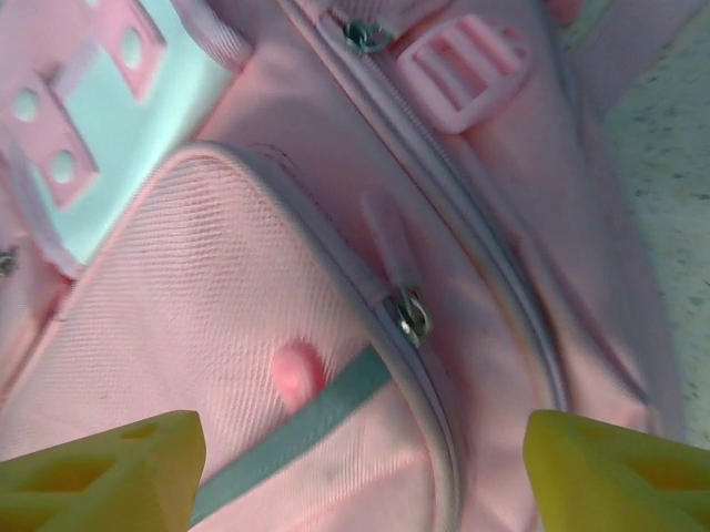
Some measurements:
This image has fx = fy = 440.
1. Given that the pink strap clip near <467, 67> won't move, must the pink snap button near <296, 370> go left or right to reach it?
right
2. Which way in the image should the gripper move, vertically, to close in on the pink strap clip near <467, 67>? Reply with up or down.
up
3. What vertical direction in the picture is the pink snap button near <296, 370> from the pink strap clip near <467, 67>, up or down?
down
